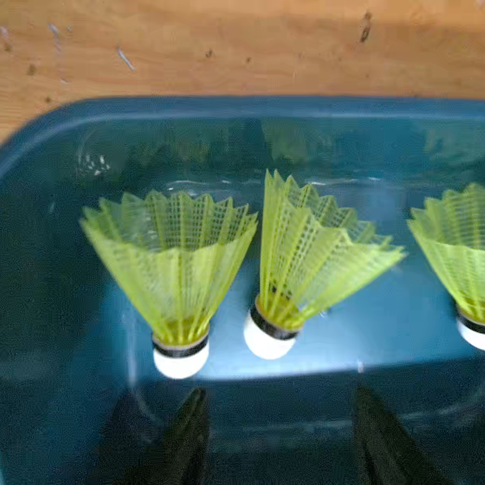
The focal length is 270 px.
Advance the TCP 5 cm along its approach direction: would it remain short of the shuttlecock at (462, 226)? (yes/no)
Yes.

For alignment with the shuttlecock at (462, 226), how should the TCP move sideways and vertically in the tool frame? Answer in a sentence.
Move 9.8 cm to the right and 3.2 cm up to align with the shuttlecock at (462, 226).

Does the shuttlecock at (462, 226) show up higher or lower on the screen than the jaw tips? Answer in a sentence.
The shuttlecock at (462, 226) is higher in the picture.

